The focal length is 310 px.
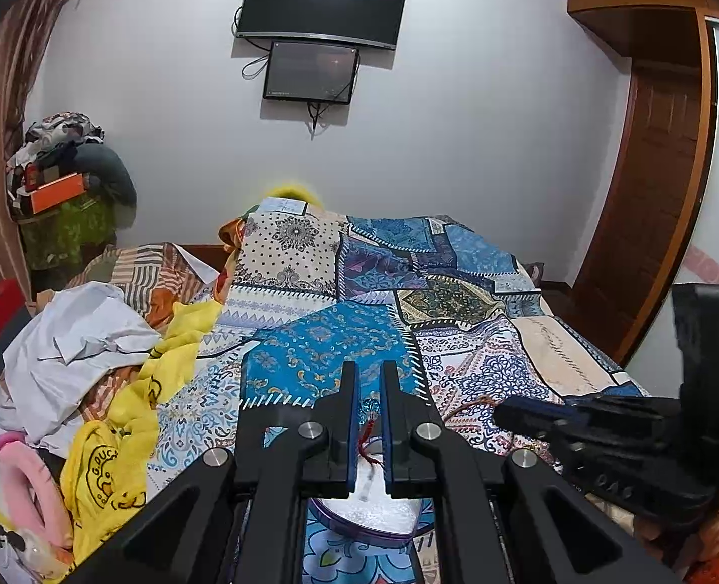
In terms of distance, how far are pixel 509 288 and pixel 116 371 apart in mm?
917

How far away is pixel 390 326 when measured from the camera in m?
0.48

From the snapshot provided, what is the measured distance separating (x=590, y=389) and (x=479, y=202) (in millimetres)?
1504

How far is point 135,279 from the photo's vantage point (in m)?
0.79

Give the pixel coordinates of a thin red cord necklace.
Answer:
[364, 440]

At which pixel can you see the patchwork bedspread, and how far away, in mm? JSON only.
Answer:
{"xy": [331, 336], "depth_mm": 418}

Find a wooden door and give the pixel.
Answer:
(656,180)

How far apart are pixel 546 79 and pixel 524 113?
1.031ft

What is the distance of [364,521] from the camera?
0.19m

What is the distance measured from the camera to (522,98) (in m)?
1.32

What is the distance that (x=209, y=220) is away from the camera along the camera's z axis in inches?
57.08

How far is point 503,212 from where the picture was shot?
5.580 ft

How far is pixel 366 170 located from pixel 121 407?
1419 mm

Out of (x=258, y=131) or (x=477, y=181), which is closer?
(x=258, y=131)

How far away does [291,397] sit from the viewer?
1.022 ft

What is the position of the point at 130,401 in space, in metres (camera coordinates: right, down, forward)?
(-0.400, 0.188, 0.401)

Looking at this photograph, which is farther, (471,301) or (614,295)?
(614,295)

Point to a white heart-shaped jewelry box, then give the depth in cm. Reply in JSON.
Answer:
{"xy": [380, 509], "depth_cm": 20.6}

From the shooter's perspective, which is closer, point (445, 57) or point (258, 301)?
point (258, 301)

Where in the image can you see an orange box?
[54,190]

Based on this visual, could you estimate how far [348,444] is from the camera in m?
0.08

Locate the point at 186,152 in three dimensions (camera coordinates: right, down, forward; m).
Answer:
(-0.865, -0.689, 1.240)
